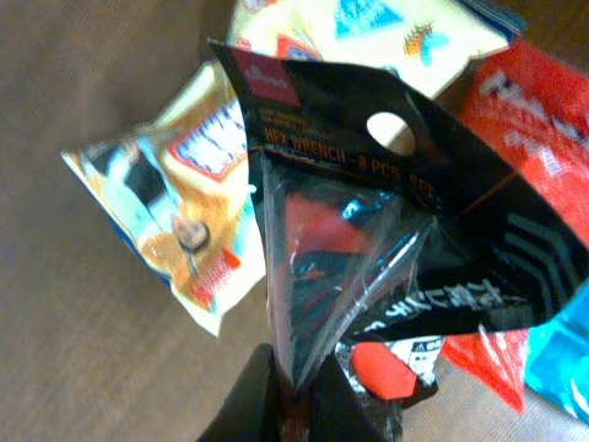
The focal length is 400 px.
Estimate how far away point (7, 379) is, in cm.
25.8
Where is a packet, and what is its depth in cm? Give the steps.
Location: (165, 176)
Edge pixels: (149, 124), (250, 288)
Apparent size = √((250 − 149)² + (288 − 124)²) = 193 px
Physical size ≈ 10.3 cm
Depth = focal length × physical size ÷ apparent size = 400 × 10.3 ÷ 193 = 21.3 cm
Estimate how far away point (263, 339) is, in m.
0.236
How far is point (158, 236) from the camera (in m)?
0.213
